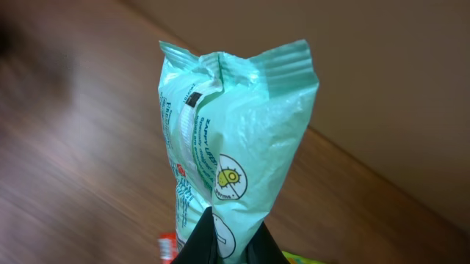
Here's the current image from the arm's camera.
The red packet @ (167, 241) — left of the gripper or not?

yes

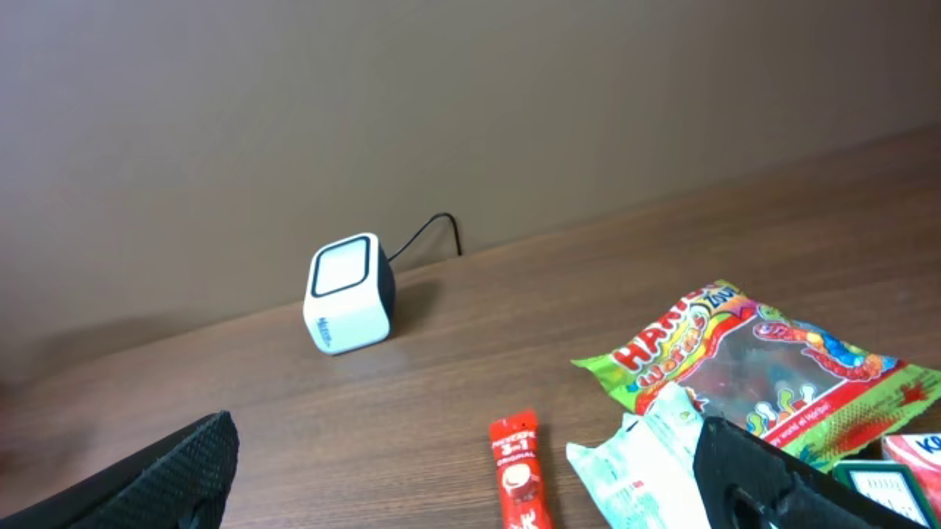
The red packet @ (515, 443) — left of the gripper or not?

no

